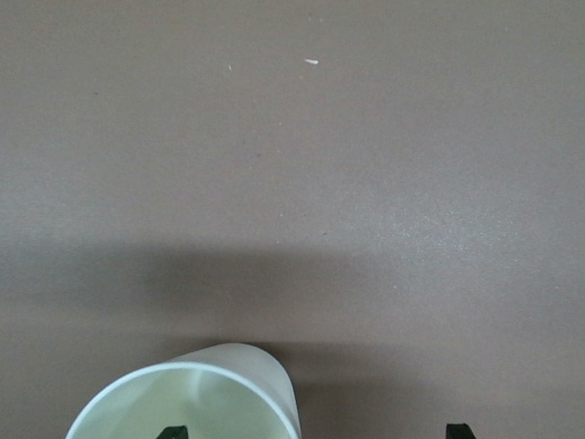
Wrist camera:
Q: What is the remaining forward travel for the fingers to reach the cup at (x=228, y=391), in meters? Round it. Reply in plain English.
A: The fingertips would draw level with the cup at (x=228, y=391) after a forward move of 0.05 meters.
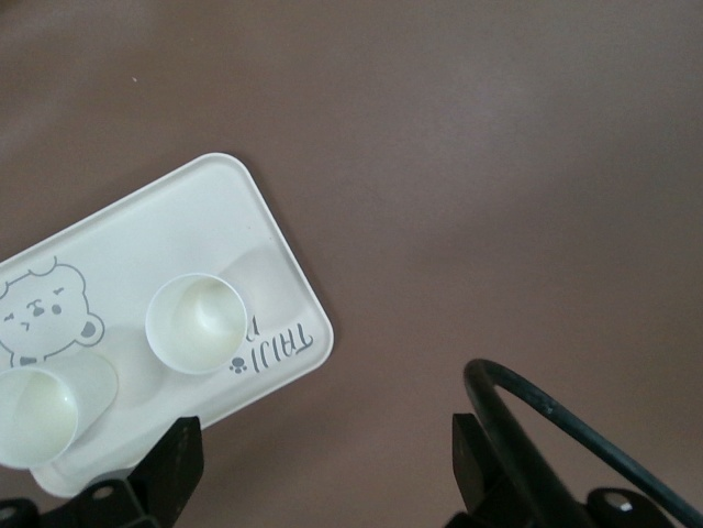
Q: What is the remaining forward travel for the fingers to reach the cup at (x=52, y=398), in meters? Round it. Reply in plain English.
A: The fingertips would draw level with the cup at (x=52, y=398) after a forward move of 0.17 meters.
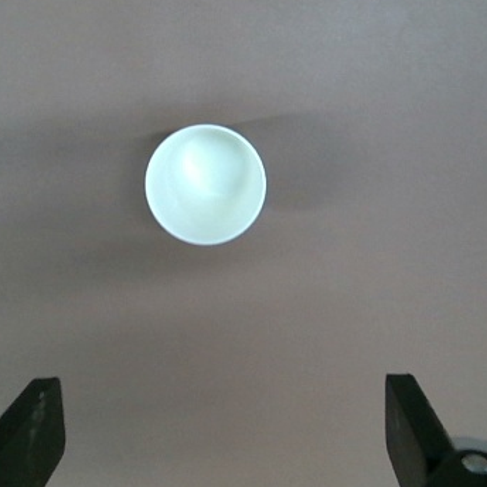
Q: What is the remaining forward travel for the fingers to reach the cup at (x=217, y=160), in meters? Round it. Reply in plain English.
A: The fingertips would draw level with the cup at (x=217, y=160) after a forward move of 0.21 meters.
